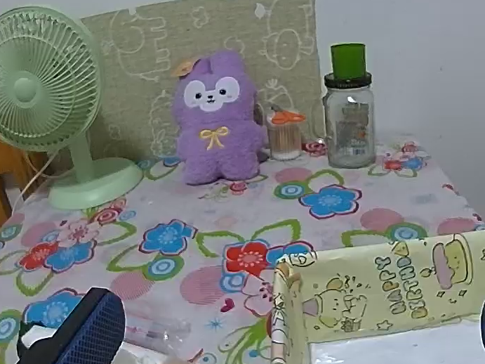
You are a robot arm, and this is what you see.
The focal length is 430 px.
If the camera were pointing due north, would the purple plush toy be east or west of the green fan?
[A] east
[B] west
A
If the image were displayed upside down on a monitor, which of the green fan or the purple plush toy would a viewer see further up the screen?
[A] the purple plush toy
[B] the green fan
A
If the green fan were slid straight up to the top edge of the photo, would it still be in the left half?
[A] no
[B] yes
B
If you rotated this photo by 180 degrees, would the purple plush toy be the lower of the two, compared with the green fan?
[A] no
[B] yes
A
